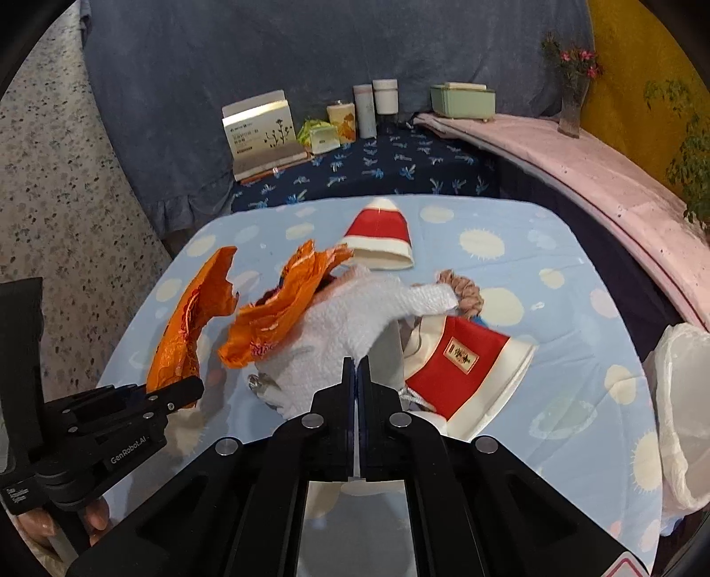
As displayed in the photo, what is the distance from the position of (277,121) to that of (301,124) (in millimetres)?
90

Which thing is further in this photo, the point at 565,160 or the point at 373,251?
the point at 565,160

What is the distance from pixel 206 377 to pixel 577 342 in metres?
0.375

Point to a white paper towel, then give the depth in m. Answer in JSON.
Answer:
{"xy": [336, 328], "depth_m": 0.159}

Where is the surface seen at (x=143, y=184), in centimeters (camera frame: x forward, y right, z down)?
(59.9, -65.7, -35.0)

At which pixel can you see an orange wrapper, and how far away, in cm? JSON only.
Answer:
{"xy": [190, 323], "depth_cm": 17.7}

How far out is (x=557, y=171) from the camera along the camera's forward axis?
38.9 cm

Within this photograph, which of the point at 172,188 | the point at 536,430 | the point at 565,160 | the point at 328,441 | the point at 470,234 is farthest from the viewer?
the point at 172,188

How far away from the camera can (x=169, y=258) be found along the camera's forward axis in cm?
70.1

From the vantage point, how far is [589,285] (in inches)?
9.83

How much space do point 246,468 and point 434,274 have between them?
0.271 m

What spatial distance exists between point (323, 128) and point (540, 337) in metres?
0.778

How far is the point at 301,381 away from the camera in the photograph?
0.167 meters

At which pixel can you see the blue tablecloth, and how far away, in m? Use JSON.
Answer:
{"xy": [577, 399], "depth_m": 0.169}

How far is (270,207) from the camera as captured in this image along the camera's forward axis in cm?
52.4

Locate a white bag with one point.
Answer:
[680, 412]

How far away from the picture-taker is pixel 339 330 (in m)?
0.158

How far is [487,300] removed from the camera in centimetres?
26.0

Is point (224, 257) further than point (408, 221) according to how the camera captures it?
No

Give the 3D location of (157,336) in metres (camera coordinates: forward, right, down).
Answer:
(0.291, -0.263, 0.051)

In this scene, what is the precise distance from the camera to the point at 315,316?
0.165m
